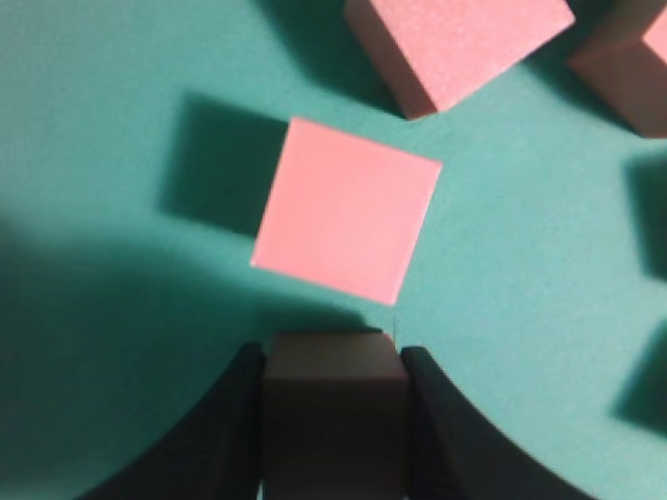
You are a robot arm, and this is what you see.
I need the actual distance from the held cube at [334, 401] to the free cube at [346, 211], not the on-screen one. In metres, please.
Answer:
0.036 metres
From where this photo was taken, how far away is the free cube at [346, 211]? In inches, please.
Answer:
3.9 inches
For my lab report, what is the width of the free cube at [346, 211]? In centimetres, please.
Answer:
3.0 centimetres
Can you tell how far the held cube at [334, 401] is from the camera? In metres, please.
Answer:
0.095 metres
